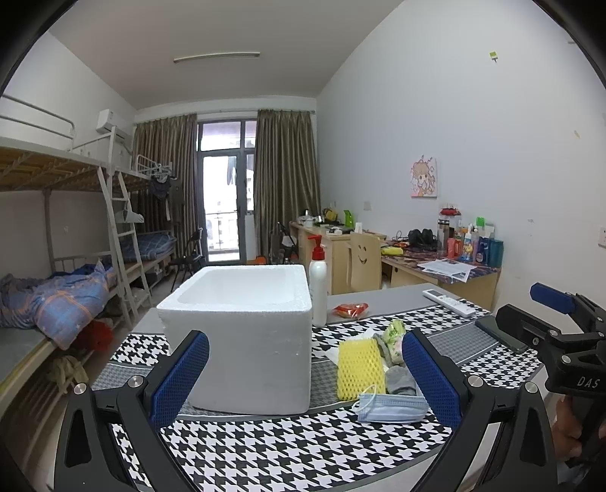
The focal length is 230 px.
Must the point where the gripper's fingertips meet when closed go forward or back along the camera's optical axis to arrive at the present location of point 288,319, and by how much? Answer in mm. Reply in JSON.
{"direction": "forward", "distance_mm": 93}

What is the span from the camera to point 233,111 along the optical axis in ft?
10.832

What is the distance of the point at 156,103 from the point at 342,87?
319.5 cm

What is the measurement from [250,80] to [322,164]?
191.3 centimetres

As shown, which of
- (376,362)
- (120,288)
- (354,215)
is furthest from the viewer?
(354,215)

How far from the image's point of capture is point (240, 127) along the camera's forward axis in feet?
11.538

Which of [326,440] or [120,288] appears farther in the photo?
[120,288]

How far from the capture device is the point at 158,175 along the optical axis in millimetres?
2389

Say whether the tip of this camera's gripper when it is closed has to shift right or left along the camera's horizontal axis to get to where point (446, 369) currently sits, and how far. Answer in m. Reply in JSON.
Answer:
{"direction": "right", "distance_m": 0.054}

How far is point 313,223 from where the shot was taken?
10.039 ft

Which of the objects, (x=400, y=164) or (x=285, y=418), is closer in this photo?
(x=285, y=418)

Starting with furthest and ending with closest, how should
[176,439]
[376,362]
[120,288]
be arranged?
[120,288] > [376,362] > [176,439]

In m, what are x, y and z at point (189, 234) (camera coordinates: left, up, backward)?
(1.904, 0.476, -3.521)

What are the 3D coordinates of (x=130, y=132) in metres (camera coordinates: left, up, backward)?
(3.075, 2.322, -2.759)

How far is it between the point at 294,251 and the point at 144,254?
210.6 cm

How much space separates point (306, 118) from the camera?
11.818 ft

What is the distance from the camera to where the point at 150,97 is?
8.315ft

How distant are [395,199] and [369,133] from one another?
85.6 cm

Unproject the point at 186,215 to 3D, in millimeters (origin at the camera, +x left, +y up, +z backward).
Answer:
(1942, 791, -3442)

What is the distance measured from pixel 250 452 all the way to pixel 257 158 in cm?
395.1

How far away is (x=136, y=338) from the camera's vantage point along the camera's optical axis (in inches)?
15.82

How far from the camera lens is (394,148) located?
1.800 meters

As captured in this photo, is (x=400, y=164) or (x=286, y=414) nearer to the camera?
(x=286, y=414)

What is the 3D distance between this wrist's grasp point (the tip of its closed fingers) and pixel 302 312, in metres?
0.094

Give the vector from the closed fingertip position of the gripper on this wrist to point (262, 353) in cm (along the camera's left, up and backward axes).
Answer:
(4.4, -6.0, -10.1)

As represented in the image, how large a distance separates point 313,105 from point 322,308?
4.322 meters

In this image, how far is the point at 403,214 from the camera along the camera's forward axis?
1.819m
